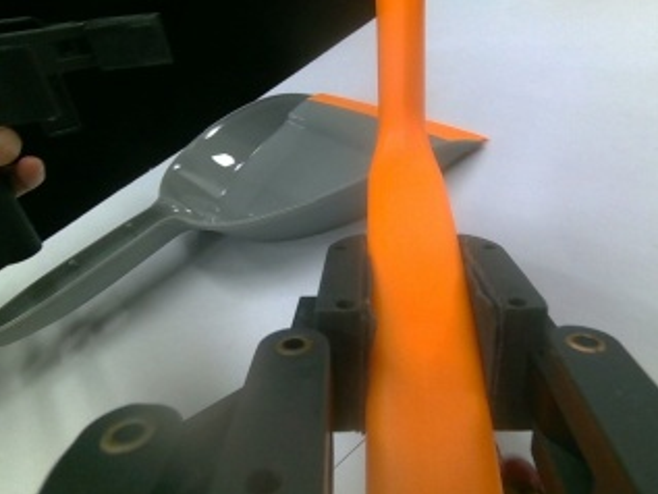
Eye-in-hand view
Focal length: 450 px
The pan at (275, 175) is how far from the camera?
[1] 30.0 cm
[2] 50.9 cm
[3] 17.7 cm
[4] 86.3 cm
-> [1]
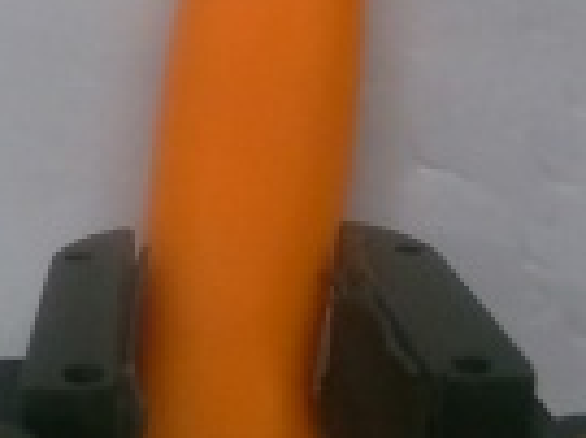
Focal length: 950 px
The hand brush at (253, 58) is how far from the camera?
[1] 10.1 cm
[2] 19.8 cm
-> [1]
